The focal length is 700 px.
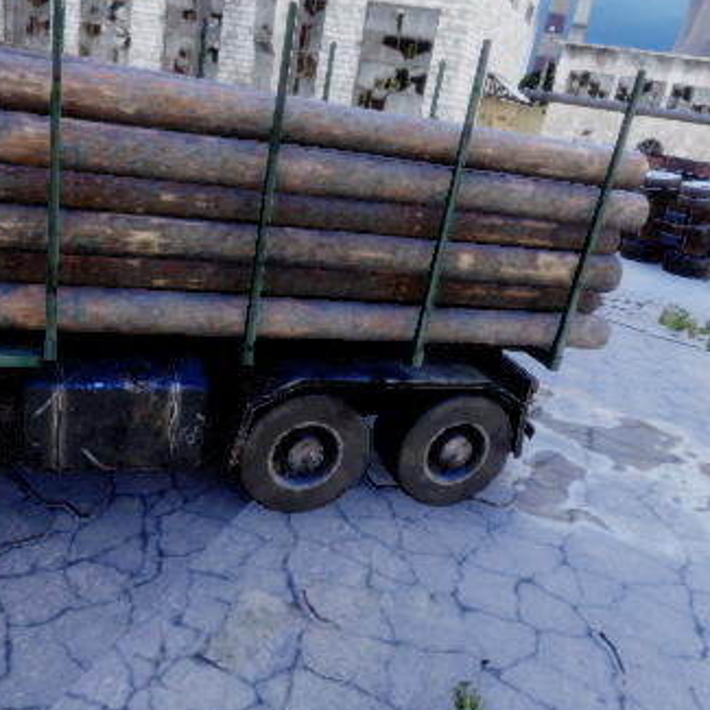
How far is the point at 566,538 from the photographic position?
7146 millimetres

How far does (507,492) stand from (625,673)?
7.31ft

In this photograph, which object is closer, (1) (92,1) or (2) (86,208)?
(2) (86,208)

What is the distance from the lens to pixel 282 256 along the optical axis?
5274 mm

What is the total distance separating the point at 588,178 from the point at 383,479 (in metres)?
3.52

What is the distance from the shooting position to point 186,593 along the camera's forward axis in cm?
532

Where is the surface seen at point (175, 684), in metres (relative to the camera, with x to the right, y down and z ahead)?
(-1.20, 2.18, 4.51)

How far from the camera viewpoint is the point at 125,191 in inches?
189

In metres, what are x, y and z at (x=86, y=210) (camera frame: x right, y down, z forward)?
(-1.90, -1.02, 4.76)

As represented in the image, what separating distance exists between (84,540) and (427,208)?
3.96 meters

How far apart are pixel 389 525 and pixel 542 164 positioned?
3.50 m

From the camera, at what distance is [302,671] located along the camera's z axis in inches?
191

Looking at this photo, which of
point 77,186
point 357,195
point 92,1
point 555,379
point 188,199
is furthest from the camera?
point 92,1

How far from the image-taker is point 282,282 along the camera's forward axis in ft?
18.3

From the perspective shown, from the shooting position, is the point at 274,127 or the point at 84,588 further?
the point at 84,588

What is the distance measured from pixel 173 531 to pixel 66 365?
5.72 ft

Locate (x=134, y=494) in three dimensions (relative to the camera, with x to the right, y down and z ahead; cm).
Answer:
(-209, 131, 637)

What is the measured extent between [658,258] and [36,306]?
72.5 ft

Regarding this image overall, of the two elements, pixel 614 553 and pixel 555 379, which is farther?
pixel 555 379

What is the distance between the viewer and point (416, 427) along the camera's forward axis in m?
6.71

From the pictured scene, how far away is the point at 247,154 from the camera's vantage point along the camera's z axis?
4915 millimetres

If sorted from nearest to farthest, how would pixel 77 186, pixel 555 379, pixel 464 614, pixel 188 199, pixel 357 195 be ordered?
1. pixel 77 186
2. pixel 188 199
3. pixel 357 195
4. pixel 464 614
5. pixel 555 379

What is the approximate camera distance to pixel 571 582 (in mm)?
6479
